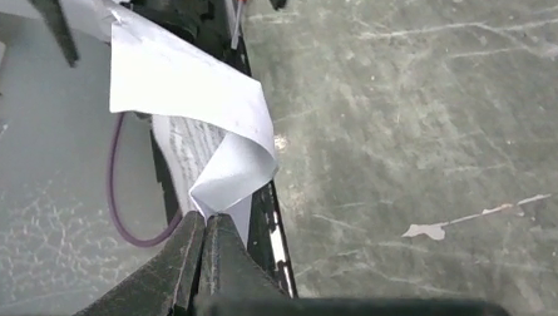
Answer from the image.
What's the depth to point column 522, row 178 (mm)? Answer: 446 mm
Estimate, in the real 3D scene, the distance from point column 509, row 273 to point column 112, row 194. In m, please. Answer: 0.404 m
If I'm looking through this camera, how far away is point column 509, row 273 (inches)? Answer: 16.9 in
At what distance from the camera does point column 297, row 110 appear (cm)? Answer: 54.4 cm
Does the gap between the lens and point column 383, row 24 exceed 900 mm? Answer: no
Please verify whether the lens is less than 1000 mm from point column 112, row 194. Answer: yes
